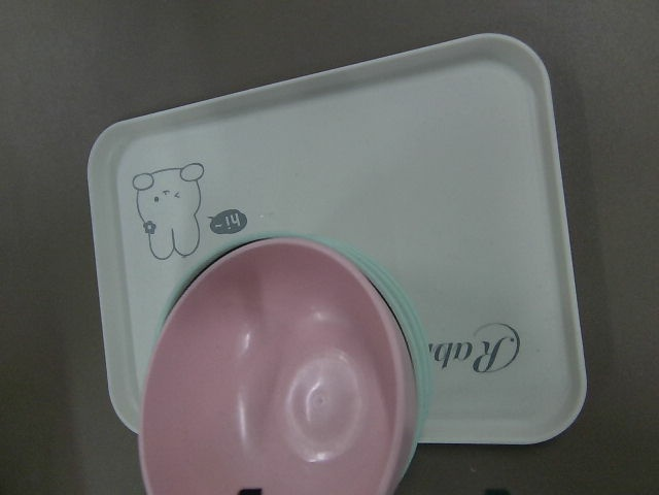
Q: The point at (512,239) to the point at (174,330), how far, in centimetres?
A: Around 19.0 cm
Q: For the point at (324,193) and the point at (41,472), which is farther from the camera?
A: The point at (41,472)
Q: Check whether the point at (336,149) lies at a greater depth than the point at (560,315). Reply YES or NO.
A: YES
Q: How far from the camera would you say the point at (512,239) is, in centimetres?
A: Around 26.4 cm
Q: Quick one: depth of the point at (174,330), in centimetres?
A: Around 25.3 cm
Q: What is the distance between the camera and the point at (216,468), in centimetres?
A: Around 25.7 cm
